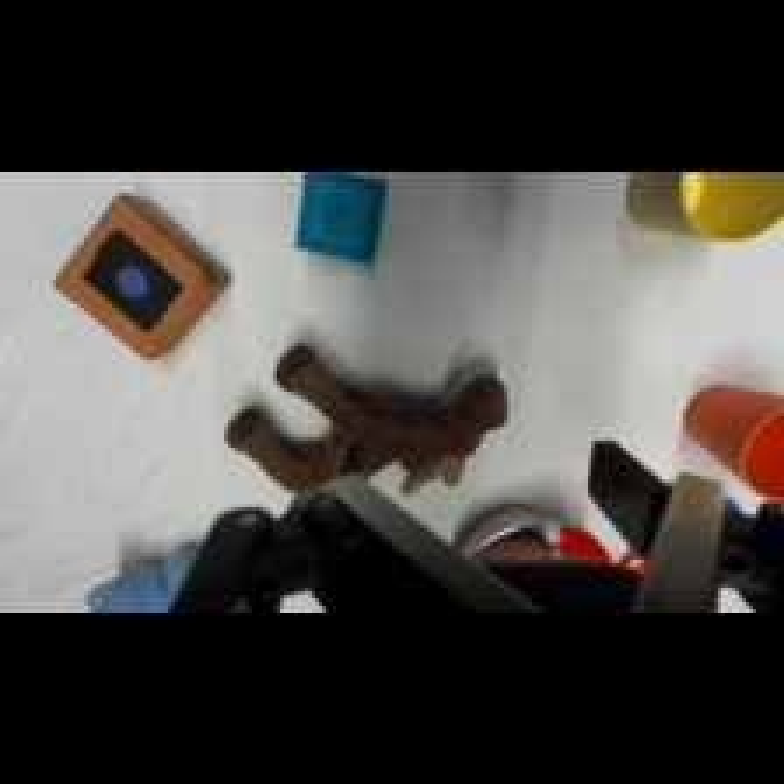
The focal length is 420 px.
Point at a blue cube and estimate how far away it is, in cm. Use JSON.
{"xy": [341, 218], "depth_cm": 29.6}
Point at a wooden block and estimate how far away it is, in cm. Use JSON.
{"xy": [141, 274], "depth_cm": 31.4}
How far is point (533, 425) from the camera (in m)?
0.394
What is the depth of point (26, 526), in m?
0.412
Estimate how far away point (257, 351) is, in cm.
36.9
